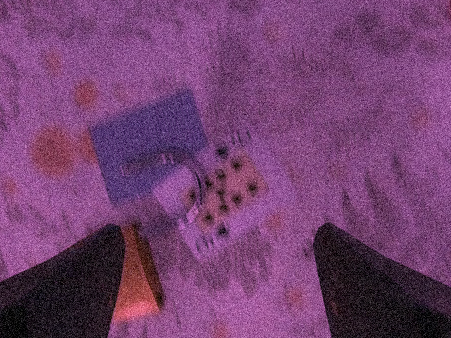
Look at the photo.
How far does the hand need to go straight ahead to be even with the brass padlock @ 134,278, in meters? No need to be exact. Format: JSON {"answer_m": 0.06}
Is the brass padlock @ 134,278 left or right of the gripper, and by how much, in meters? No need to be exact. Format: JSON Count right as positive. {"right_m": -0.06}
